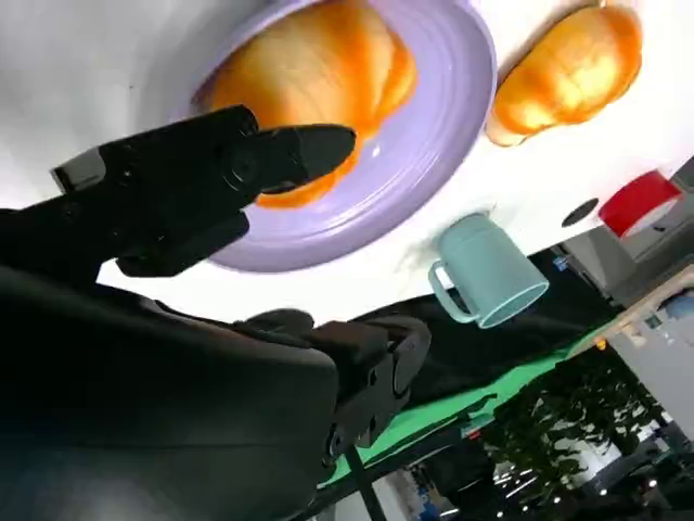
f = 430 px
The real-world distance between the spot at pixel column 645, row 325 and the spot at pixel column 434, row 25 is approximately 2.592 metres.
Measured in 3D, the distance from the spot at pixel column 260, row 17 to the spot at pixel column 405, row 454 is 1.154 metres.
Of the spot at pixel column 470, row 422 and the spot at pixel column 645, row 325, the one nearer the lens is the spot at pixel column 470, row 422.
Measured point to point, the spot at pixel column 475, row 254 and the spot at pixel column 470, row 422 are 1.115 metres apart.
In camera coordinates, the spot at pixel column 475, row 254 has a depth of 0.411 metres.
